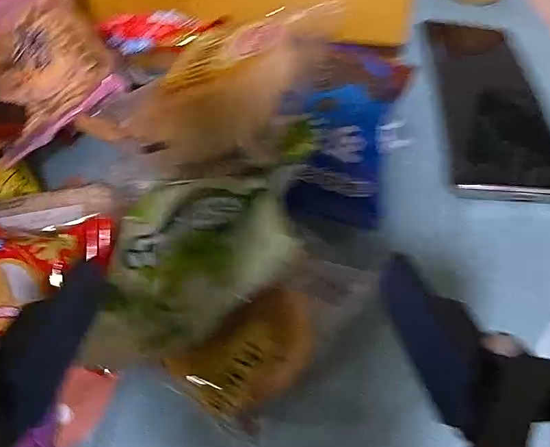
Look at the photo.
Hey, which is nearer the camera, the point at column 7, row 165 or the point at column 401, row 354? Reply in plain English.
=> The nearer to the camera, of the point at column 7, row 165 and the point at column 401, row 354, is the point at column 401, row 354.
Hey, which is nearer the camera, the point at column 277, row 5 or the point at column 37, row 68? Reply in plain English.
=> The nearer to the camera, of the point at column 277, row 5 and the point at column 37, row 68, is the point at column 37, row 68.
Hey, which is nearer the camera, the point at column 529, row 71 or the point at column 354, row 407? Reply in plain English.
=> The nearer to the camera, of the point at column 529, row 71 and the point at column 354, row 407, is the point at column 354, row 407.
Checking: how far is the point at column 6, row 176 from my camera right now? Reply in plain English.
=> Looking through the camera, the point at column 6, row 176 is about 18.1 cm away.
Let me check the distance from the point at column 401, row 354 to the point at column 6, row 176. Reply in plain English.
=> Measured point to point, the point at column 401, row 354 and the point at column 6, row 176 are 19.9 cm apart.
